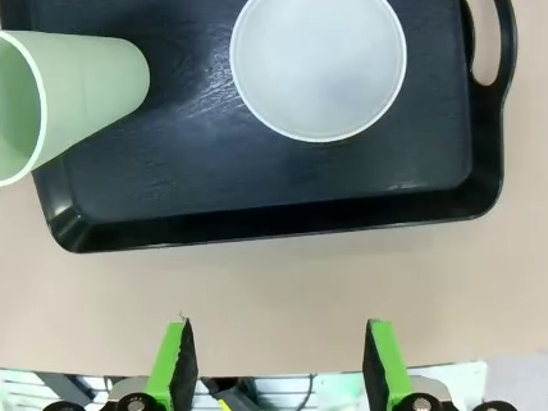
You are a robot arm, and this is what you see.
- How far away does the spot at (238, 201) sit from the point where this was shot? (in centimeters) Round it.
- Around 39 cm.
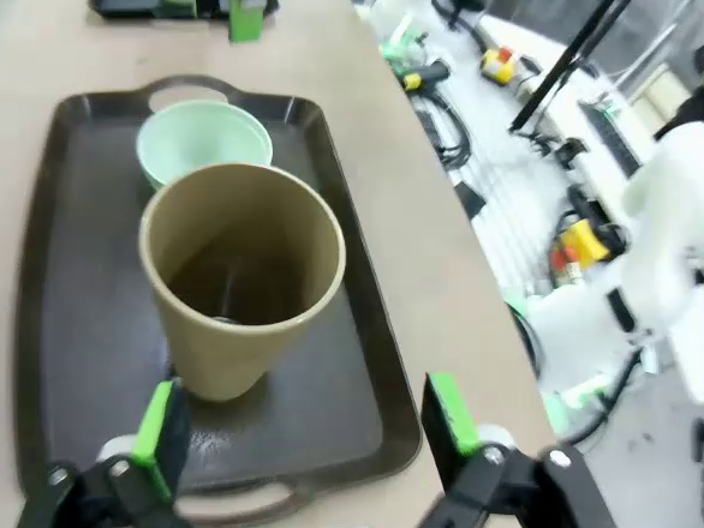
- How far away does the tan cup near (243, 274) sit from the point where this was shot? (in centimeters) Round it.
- Around 29 cm.
